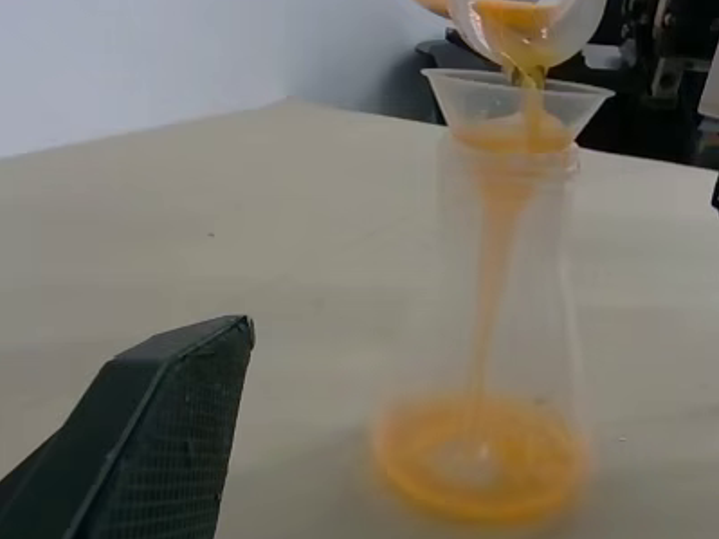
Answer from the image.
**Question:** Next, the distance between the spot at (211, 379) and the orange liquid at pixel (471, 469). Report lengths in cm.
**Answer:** Around 23 cm.

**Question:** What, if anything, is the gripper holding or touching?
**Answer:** The dark gripper finger at the lower left doesn't appear to be holding or touching anything.

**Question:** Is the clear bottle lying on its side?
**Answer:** No, the bottle is standing upright.

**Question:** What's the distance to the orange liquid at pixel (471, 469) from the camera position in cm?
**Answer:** About 29 cm from the camera.

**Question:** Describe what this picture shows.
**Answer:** Orange liquid is being poured from a clear container through a funnel into a clear bottle on a pale tabletop, with a dark gripper finger visible at the lower left.

